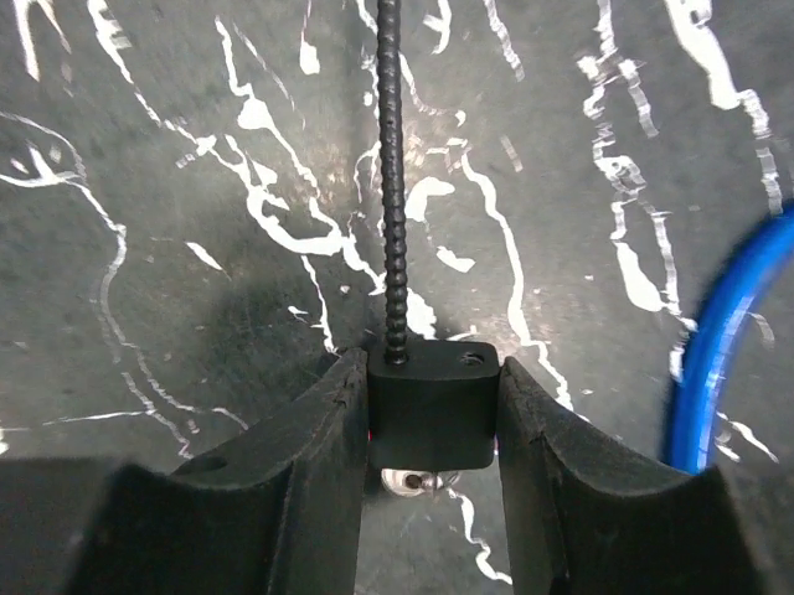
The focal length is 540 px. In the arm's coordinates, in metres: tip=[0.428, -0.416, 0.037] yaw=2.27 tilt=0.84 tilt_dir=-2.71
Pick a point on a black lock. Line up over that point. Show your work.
Black lock: at (431, 393)
Spot straight below the gripper: (433, 366)
Gap right in the image ≈ -0.005 m
Gap up in the image ≈ -0.003 m
Image right, in the arm's axes = (cos(yaw), sin(yaw)) = (cos(2.27), sin(2.27)) = (-0.644, 0.765)
Image up, in the arm's axes = (-sin(yaw), cos(yaw)) = (-0.765, -0.644)
Move = gap right × image right + gap up × image up = -0.005 × (-0.644, 0.765) + (-0.003) × (-0.765, -0.644) = (0.006, -0.002) m
Target = tip + move = (0.428, -0.416) + (0.006, -0.002) = (0.434, -0.418) m
Distance to move = √(0.006² + (-0.002)²) = 0.006 m
Already lined up (within 0.02 m)? 0.006 < 0.02, so yes
